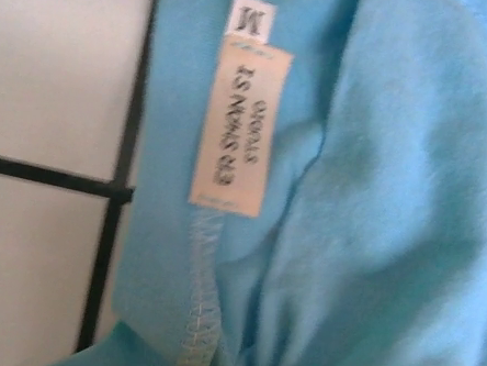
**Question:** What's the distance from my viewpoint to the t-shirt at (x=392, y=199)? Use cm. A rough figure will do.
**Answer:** 11

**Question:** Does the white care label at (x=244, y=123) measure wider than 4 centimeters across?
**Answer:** Nope

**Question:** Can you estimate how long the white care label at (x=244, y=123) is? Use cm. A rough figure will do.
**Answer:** 4

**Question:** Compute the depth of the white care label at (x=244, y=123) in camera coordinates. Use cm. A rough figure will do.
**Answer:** 10

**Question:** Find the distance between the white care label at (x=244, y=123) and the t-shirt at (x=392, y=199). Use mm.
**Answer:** 42

